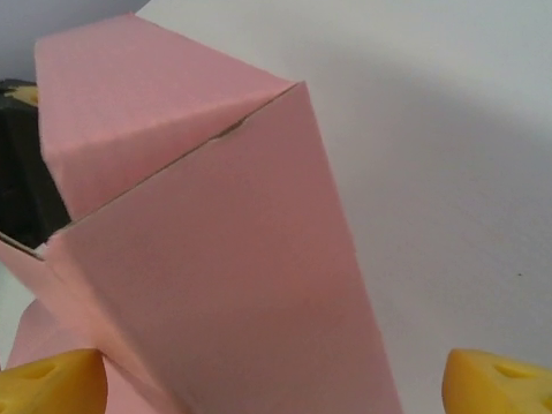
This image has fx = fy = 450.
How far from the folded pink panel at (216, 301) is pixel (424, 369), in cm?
18.7cm or so.
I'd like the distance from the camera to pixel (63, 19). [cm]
The depth is 58.5cm.
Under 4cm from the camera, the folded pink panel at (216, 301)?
nope
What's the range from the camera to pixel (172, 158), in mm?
It's 74mm away.
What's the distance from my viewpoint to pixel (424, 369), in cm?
I'd estimate 22.9cm.
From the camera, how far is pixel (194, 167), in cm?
6.9cm from the camera.
